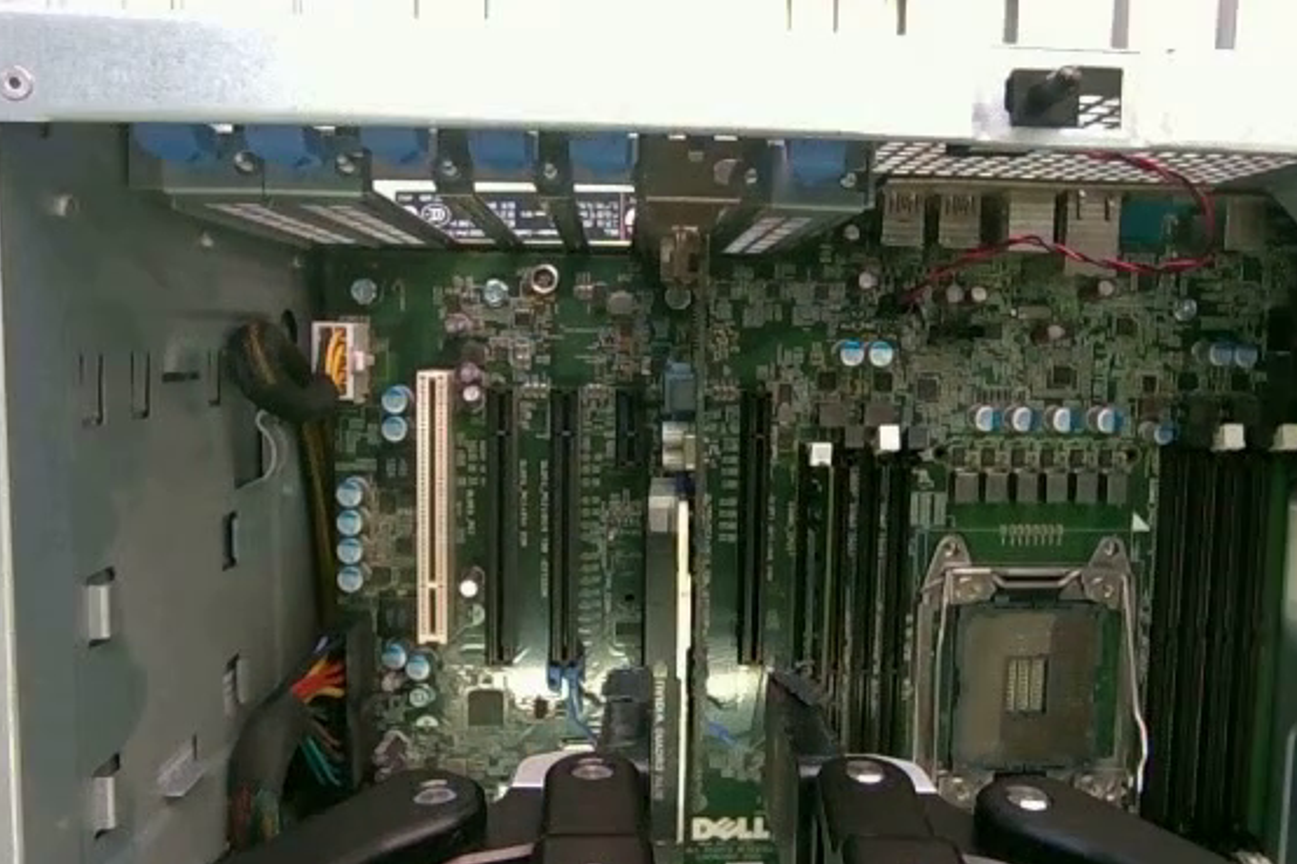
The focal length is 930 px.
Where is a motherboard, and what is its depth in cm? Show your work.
Pixel: (855, 460)
Edges: (372, 623), (1160, 531)
Apparent span = √((1160 − 372)² + (623 − 531)²) = 793 px
Actual span ≈ 26.6 cm
Depth = focal length × actual span ÷ apparent span = 930 × 26.6 ÷ 793 = 31.2 cm
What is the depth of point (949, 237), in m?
0.29
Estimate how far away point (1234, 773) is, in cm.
31.7
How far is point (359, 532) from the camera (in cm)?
29.3
